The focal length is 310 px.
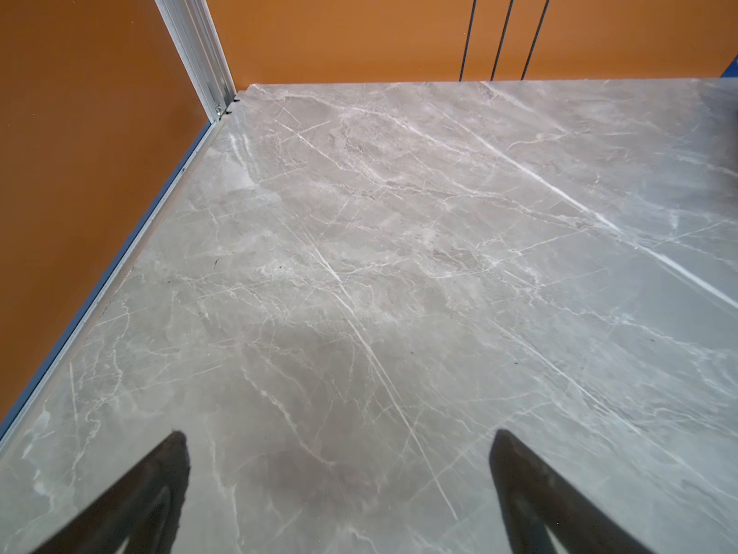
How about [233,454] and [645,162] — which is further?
[645,162]

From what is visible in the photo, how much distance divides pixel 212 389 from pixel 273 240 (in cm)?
12.1

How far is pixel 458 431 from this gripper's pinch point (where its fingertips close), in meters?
0.113

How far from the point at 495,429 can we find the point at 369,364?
79 mm

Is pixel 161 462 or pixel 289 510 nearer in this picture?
pixel 161 462

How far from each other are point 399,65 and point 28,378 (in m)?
0.491

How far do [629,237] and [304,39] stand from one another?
40.3 cm

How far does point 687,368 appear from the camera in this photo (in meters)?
0.200

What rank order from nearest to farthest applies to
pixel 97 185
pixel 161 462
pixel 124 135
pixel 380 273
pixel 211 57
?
1. pixel 161 462
2. pixel 380 273
3. pixel 97 185
4. pixel 124 135
5. pixel 211 57

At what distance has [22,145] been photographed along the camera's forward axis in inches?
8.59

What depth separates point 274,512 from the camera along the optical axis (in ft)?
0.539

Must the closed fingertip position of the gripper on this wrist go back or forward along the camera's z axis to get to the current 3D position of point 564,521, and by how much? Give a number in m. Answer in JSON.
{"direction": "back", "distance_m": 0.025}

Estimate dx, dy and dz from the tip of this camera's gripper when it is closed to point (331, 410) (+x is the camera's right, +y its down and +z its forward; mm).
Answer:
(-14, 27, 96)

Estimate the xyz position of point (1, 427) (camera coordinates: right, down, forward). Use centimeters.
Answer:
(-27.1, 10.4, 20.4)

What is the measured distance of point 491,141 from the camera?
0.320 m

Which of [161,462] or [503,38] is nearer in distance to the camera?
[161,462]

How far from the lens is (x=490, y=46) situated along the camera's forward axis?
379mm

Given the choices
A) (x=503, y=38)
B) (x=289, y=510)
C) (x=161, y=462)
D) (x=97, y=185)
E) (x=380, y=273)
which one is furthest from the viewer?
(x=503, y=38)

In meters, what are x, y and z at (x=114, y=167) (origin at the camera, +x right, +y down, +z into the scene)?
(-0.265, -0.107, 0.296)

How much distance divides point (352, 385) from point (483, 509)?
0.089 meters

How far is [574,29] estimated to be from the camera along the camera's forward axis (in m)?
0.361

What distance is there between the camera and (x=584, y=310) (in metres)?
0.221

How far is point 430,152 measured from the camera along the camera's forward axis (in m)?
0.317

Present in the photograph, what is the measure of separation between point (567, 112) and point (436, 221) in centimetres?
20.0

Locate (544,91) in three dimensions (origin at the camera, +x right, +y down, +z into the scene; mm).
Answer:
(193, -194, 363)

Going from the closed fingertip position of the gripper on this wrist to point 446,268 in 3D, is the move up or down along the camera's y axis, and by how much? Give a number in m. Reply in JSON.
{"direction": "up", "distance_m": 0.055}

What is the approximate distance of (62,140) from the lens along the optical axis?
9.73 inches
